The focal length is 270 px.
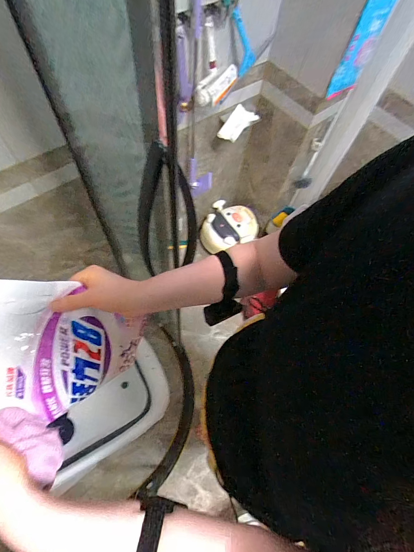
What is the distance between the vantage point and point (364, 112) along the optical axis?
1.190m

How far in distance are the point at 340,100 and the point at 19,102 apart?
107.0 centimetres

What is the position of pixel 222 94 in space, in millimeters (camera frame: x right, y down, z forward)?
(51, -608, 946)

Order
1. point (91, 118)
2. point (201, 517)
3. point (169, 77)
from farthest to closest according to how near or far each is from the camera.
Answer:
point (169, 77) > point (91, 118) > point (201, 517)

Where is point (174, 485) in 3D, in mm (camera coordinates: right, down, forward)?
(-151, 968, 1184)

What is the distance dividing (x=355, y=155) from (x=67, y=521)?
55.93 inches

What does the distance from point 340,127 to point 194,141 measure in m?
0.630

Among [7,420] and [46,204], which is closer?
[7,420]

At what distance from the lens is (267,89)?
1136 millimetres

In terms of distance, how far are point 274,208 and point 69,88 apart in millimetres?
1325

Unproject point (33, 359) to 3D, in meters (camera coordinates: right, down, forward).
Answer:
(-0.234, 0.114, 0.351)

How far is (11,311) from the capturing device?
0.335m

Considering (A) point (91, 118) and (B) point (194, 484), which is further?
(B) point (194, 484)

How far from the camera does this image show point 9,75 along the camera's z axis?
0.633 metres

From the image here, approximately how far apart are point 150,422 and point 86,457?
0.294 metres

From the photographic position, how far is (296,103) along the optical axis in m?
1.096

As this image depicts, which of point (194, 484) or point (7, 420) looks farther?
point (194, 484)

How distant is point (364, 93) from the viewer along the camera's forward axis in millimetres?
1097

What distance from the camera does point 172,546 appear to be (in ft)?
0.807

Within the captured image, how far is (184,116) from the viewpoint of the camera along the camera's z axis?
3.360 ft

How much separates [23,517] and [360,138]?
1419 millimetres

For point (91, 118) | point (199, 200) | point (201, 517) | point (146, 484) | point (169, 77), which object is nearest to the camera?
point (201, 517)

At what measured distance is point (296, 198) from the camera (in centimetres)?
155.4
